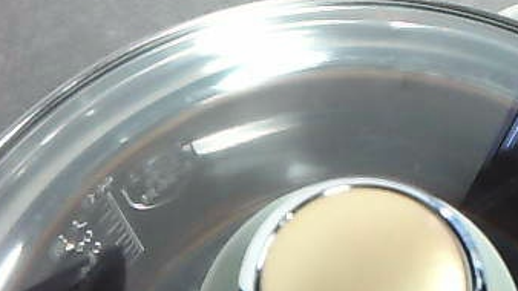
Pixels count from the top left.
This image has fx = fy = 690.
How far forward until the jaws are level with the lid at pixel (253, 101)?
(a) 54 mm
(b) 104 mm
b
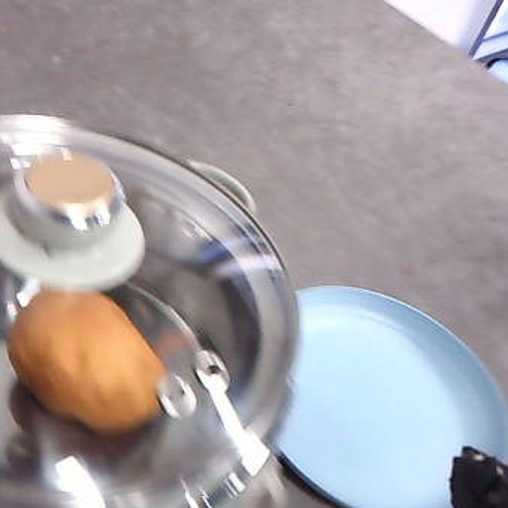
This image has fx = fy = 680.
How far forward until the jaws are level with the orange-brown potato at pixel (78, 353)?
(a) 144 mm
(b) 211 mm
b
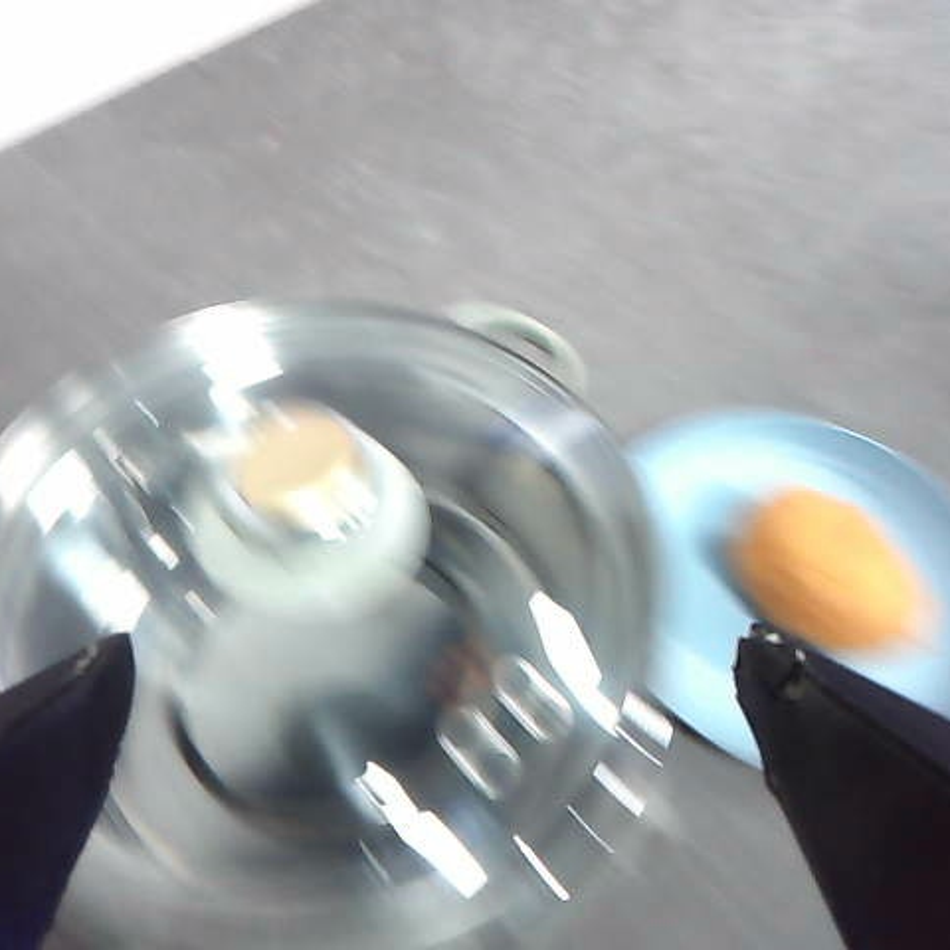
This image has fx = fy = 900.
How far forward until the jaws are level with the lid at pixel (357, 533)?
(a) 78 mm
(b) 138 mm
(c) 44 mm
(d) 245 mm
b
